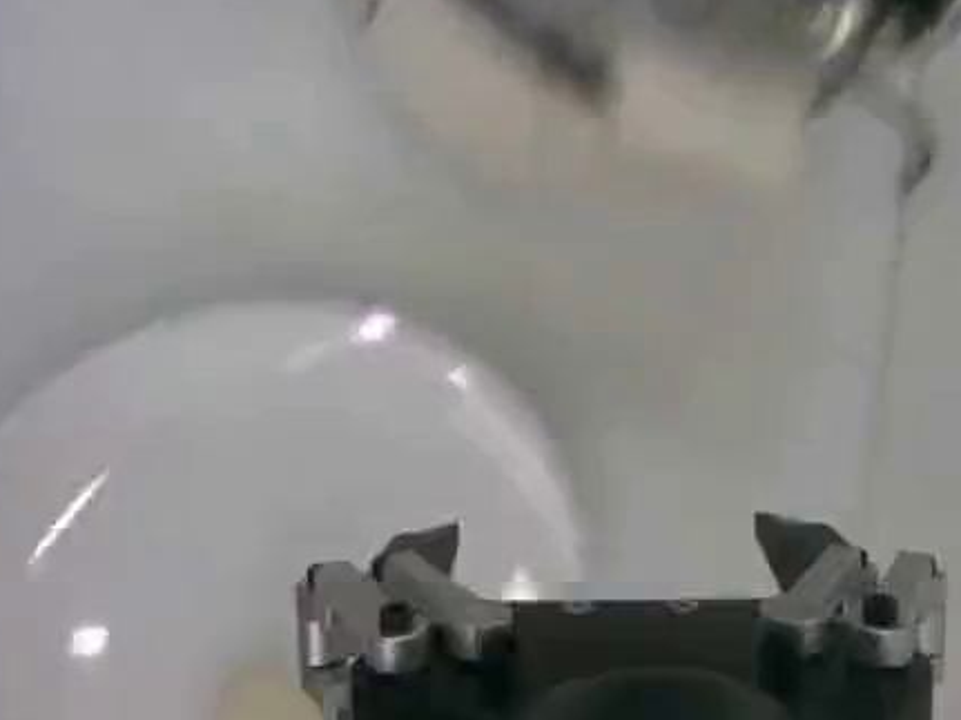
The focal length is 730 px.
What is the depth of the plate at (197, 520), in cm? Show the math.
Physical size ~ 16.4 cm
Edges: (102, 350), (251, 660)
Size in the image = sqrt((251 - 102)**2 + (660 - 350)**2) = 344 px
Distance = focal length * physical size / size in the image = 730 * 16.4 / 344 = 34.8 cm
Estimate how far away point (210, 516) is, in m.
0.35
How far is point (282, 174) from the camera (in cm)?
38.6
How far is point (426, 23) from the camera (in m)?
0.33
